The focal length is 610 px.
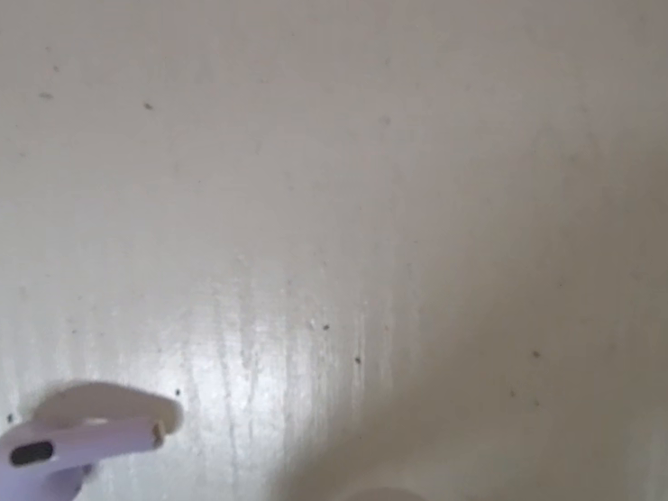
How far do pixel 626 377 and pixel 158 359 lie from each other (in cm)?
7.5

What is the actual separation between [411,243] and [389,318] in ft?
0.04

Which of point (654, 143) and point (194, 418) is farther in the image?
point (194, 418)

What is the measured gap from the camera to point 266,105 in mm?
92

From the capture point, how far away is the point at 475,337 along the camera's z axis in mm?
93

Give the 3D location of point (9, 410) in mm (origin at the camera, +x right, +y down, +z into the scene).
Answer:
(-61, 28, 113)

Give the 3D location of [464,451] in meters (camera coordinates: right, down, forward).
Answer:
(0.021, 0.030, 0.097)

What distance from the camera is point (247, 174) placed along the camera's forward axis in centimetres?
9.5

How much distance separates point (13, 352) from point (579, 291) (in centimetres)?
9.7

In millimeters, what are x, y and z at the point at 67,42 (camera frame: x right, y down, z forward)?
(-42, -31, 96)

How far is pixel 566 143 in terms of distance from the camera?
0.09m

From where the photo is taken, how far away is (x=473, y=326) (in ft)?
0.30

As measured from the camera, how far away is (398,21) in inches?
3.40

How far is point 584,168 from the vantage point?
0.09 m

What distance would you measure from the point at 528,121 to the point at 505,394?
3.9 cm

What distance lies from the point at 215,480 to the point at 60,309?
0.04m

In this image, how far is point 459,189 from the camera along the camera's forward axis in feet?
0.29

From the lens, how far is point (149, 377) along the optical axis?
0.11 m

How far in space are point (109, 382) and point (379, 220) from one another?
0.06 metres
